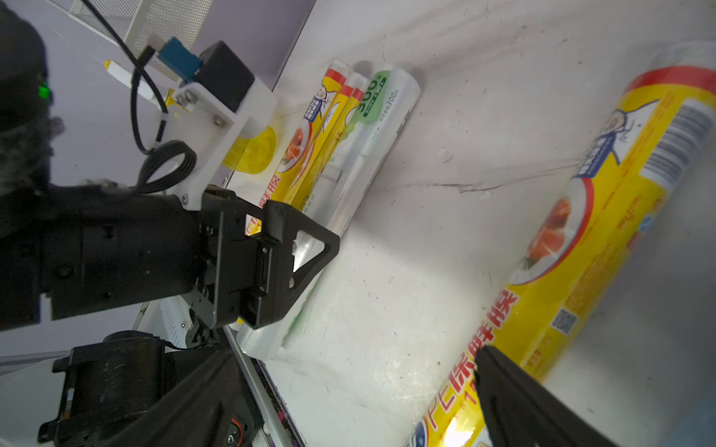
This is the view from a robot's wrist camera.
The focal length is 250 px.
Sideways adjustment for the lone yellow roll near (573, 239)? Right 12 cm.
